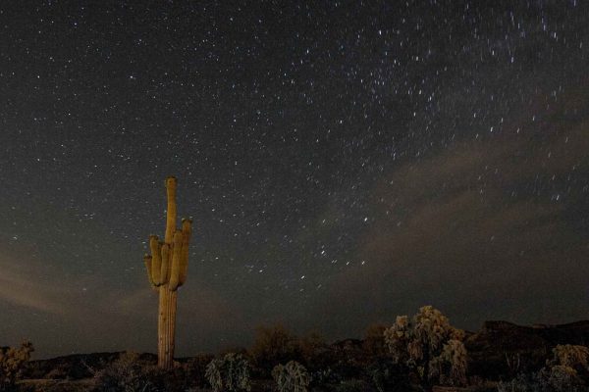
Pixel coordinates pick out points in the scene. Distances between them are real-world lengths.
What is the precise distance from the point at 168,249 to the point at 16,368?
24.4ft

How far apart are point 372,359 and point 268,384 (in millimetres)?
5149

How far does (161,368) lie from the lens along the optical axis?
19.5 metres

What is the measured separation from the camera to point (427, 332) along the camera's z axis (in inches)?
631

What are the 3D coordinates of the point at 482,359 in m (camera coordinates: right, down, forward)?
(7.21, 6.27, 20.53)

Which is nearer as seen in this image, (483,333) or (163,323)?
(163,323)

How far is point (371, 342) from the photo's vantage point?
83.5 ft

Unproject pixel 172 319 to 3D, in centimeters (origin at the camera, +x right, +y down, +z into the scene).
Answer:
(-472, 480, 2067)

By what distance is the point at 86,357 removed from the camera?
3275 centimetres

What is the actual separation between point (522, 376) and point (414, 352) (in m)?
3.00

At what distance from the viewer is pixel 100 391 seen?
1576 cm

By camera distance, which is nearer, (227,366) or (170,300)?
(227,366)

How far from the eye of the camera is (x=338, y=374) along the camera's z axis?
15883 millimetres

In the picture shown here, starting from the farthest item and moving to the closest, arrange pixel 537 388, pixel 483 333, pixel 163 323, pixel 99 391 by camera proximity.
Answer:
pixel 483 333, pixel 163 323, pixel 99 391, pixel 537 388

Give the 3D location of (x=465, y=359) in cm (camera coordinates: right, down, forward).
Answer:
(506, 483, 1580)

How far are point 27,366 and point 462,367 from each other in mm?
18890

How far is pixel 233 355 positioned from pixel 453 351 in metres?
6.42

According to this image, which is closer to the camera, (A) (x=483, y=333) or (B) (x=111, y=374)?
(B) (x=111, y=374)

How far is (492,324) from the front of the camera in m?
32.3

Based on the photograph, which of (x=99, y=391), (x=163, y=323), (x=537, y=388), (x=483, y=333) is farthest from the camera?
(x=483, y=333)

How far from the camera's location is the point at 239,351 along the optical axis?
20.8 meters

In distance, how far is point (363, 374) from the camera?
15852mm

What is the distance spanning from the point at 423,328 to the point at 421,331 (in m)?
0.11
